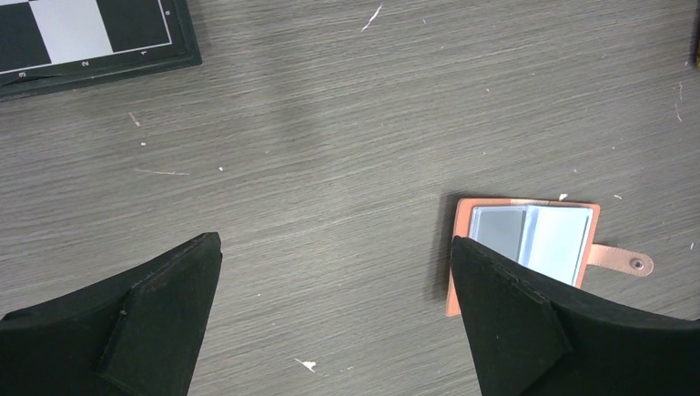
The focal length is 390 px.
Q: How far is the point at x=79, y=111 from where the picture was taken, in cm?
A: about 26.1 cm
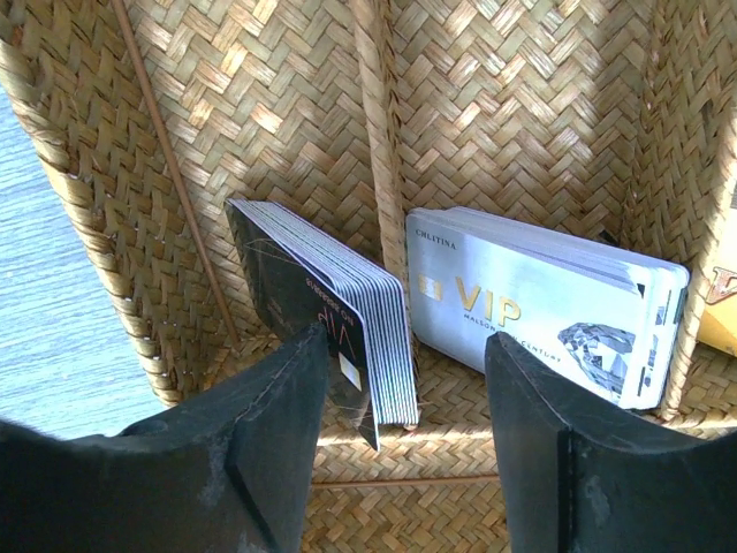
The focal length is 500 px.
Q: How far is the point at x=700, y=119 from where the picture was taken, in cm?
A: about 13.1 cm
